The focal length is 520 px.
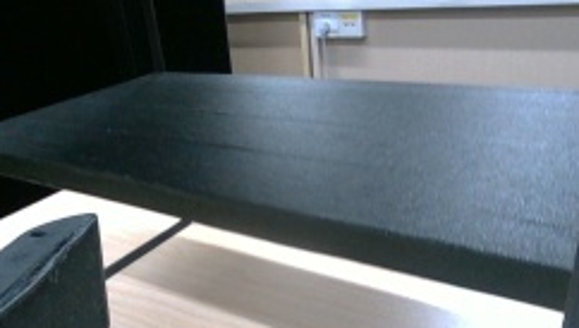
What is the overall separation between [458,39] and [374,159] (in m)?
1.169

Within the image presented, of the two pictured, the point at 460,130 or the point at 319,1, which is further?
the point at 319,1

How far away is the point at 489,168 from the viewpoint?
0.597ft

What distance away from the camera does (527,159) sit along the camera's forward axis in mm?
188

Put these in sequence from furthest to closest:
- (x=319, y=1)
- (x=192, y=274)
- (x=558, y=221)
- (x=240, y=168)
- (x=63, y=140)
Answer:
(x=319, y=1), (x=192, y=274), (x=63, y=140), (x=240, y=168), (x=558, y=221)

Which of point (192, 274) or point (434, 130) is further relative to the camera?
point (192, 274)

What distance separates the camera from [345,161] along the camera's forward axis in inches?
7.84

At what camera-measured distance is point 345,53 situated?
57.59 inches

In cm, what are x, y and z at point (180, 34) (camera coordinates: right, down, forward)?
(-28.1, -33.1, 136.4)

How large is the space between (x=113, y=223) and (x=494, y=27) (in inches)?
40.87

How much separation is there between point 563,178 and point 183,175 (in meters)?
0.134

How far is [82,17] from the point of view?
1.367 metres

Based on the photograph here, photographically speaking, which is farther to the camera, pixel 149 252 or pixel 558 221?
pixel 149 252

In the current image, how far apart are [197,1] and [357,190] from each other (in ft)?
4.159

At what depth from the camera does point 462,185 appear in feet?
0.562

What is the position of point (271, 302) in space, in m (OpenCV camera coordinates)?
(-0.012, 0.094, 0.346)

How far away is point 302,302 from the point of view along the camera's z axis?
34.4 cm

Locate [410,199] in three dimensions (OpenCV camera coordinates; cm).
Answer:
(3.8, 1.2, 16.5)

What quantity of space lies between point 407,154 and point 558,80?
113.4 cm

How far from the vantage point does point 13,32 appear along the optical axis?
3.966 ft

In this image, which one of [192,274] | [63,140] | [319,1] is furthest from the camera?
[319,1]

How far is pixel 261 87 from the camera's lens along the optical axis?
0.328m

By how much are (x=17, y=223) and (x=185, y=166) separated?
0.347 meters
